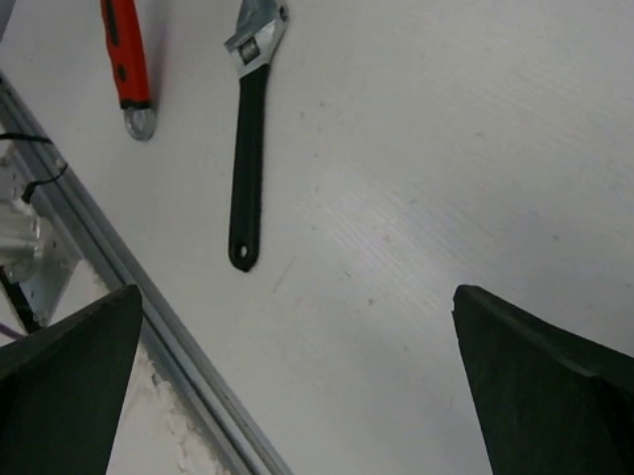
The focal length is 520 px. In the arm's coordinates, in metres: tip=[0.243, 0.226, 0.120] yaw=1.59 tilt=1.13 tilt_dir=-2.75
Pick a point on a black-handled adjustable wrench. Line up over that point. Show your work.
Black-handled adjustable wrench: at (246, 148)
Where the gripper would land: (465, 297)
Error right in the picture: about -0.135 m
Error up in the picture: about 0.099 m
Picture right, in the arm's axes = (cos(yaw), sin(yaw)) = (cos(1.59), sin(1.59)) = (-0.019, 1.000)
Picture up, in the arm's axes = (-sin(yaw), cos(yaw)) = (-1.000, -0.019)
Move = error right * picture right + error up * picture up = -0.135 * (-0.019, 1.000) + 0.099 * (-1.000, -0.019) = (-0.096, -0.137) m
Goal = tip + move = (0.243, 0.226) + (-0.096, -0.137) = (0.147, 0.089) m
Length of the move = sqrt((-0.096)^2 + (-0.137)^2) = 0.167 m
Already lined up (within 0.02 m)? 0.167 >= 0.02, so no
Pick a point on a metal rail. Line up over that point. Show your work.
Metal rail: at (112, 253)
Where the gripper would land: (465, 297)
Error right in the picture: about -0.300 m
Error up in the picture: about 0.042 m
Picture right, in the arm's axes = (cos(yaw), sin(yaw)) = (cos(1.59), sin(1.59)) = (-0.019, 1.000)
Picture up, in the arm's axes = (-sin(yaw), cos(yaw)) = (-1.000, -0.019)
Move = error right * picture right + error up * picture up = -0.300 * (-0.019, 1.000) + 0.042 * (-1.000, -0.019) = (-0.036, -0.301) m
Goal = tip + move = (0.243, 0.226) + (-0.036, -0.301) = (0.207, -0.075) m
Length of the move = sqrt((-0.036)^2 + (-0.301)^2) = 0.303 m
Already lined up (within 0.02 m)? 0.303 >= 0.02, so no
